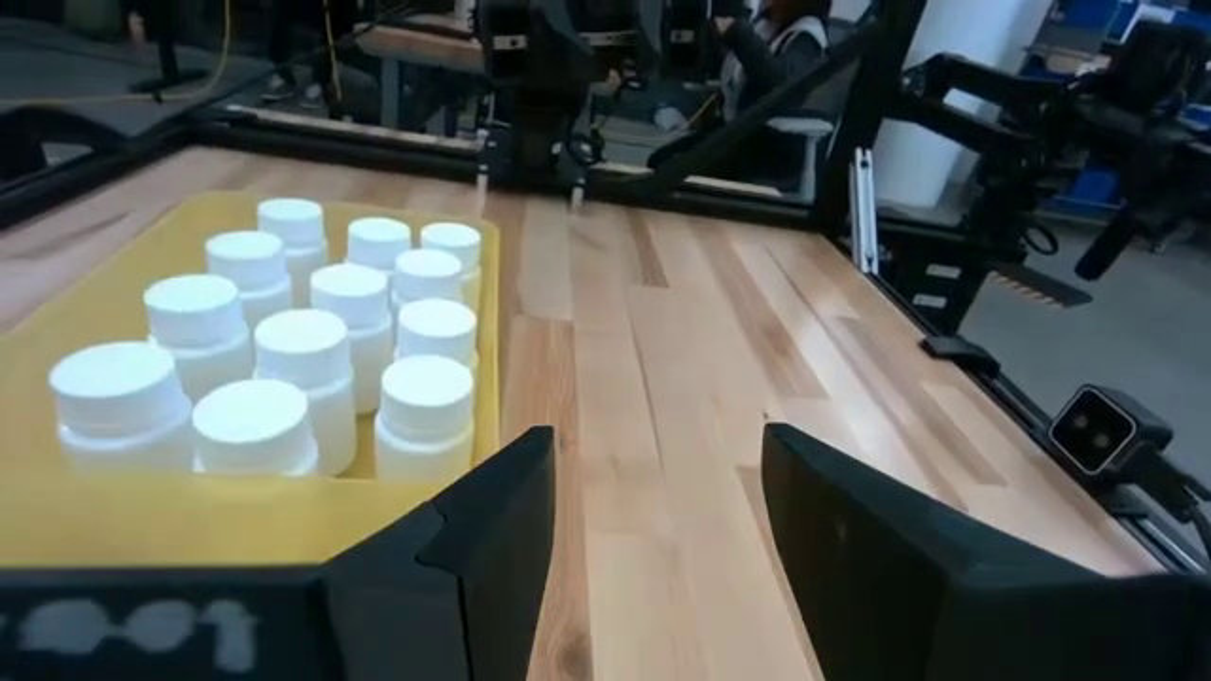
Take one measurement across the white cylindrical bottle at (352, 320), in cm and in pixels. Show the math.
Physical span ≈ 7.8 cm
Edge pixels: (346, 263), (363, 413)
Span in the image = √((363 - 346)² + (413 - 263)²) = 151 px
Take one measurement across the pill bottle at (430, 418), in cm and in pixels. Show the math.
Physical span ≈ 3.6 cm
Edge pixels: (379, 415), (472, 422)
Span in the image = √((472 - 379)² + (422 - 415)²) = 93 px
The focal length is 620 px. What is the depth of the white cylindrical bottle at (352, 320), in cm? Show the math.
Distance = focal length · physical span / span in the image = 620 · 7.8 / 151 = 32.0 cm
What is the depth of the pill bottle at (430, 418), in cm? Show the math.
Distance = focal length · physical span / span in the image = 620 · 3.6 / 93 = 24.0 cm
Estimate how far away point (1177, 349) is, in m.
2.990
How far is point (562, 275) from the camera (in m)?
0.520
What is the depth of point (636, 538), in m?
0.285
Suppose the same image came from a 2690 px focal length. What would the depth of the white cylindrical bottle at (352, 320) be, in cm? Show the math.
Distance = focal length · physical span / span in the image = 2690 · 7.8 / 151 = 139.0 cm
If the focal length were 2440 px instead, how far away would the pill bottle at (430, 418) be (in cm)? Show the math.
Distance = focal length · physical span / span in the image = 2440 · 3.6 / 93 = 94.5 cm
